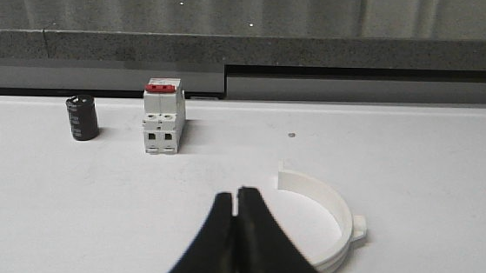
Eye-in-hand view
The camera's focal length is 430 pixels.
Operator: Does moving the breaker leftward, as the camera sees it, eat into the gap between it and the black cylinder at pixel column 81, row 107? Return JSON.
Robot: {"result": "yes"}
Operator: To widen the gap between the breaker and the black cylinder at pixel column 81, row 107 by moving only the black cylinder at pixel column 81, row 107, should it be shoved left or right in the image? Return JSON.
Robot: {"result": "left"}
